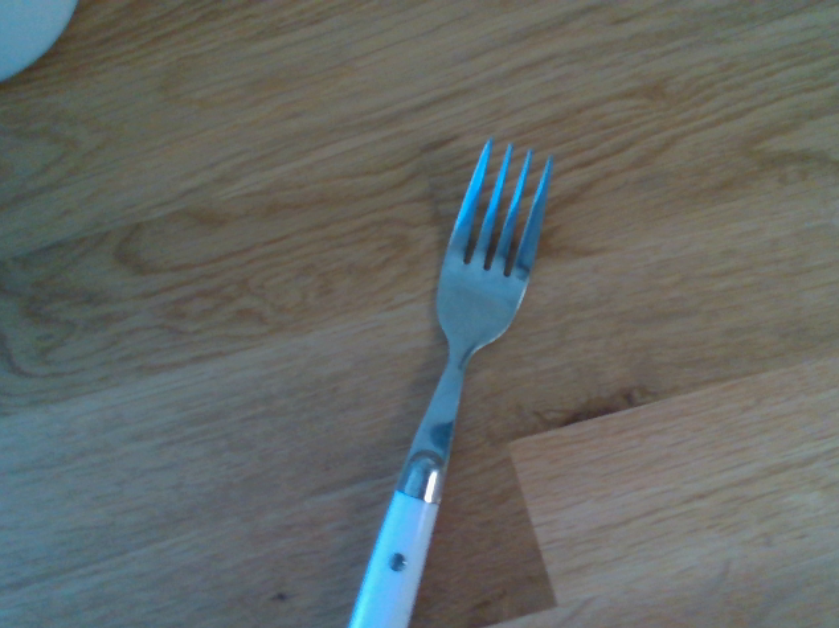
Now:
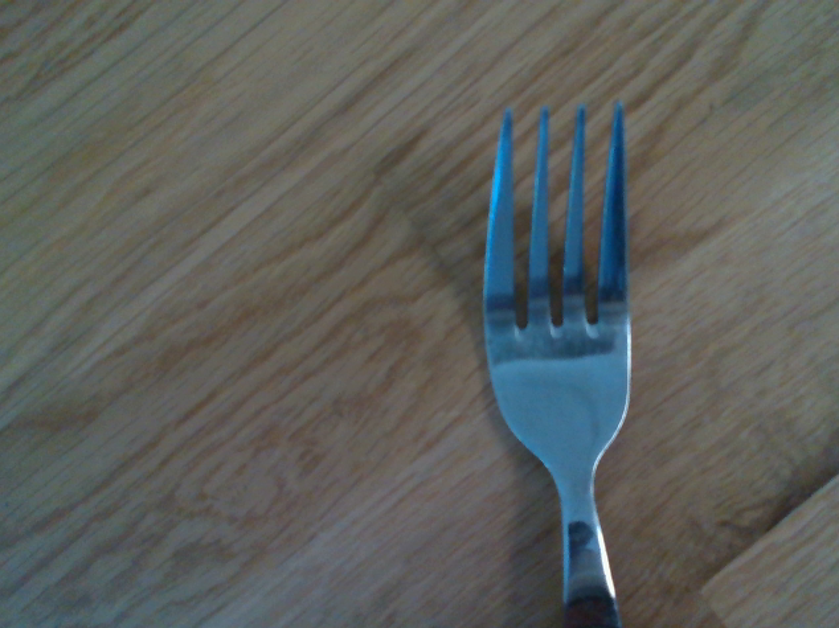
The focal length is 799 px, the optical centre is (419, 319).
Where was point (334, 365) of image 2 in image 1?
[357, 246]
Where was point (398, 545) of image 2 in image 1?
[354, 353]
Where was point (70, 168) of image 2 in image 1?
[260, 88]
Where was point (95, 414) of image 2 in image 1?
[224, 223]
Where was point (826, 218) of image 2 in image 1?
[666, 269]
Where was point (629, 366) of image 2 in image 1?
[517, 308]
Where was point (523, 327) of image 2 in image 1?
[466, 263]
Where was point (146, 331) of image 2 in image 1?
[266, 189]
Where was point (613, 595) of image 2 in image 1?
[453, 425]
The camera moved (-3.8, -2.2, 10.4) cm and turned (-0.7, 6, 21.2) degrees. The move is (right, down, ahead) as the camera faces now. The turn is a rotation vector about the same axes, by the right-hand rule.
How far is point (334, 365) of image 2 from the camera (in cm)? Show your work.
Same point in image 1: (357, 246)
Lens distortion: small
Corrected for the turn = (357, 246) rotated by (0.7, -6, -21.2) degrees = (249, 278)
Parallax in y = 278 − 365 = -87 px
Pixels from centre = 278 − 319 = -41 px
Depth = (focal length × move down − pixels from centre × move ahead) / parallax = (799 × (-2.2) − (-41) × 10.4) / (-87) = (-1757.8 − (-426.4)) / (-87) = -1331.4 / (-87) = 15.3 cm
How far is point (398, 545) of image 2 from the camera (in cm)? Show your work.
Same point in image 1: (354, 353)
Lens distortion: small
Corrected for the turn = (354, 353) rotated by (0.7, -6, -21.2) degrees = (286, 381)
Parallax in y = 381 − 545 = -164 px
Pixels from centre = 381 − 319 = 62 px
Depth = (focal length × move down − pixels from centre × move ahead) / parallax = (799 × (-2.2) − 62 × 10.4) / (-164) = (-1757.8 − 644.8) / (-164) = -2402.6 / (-164) = 14.6 cm
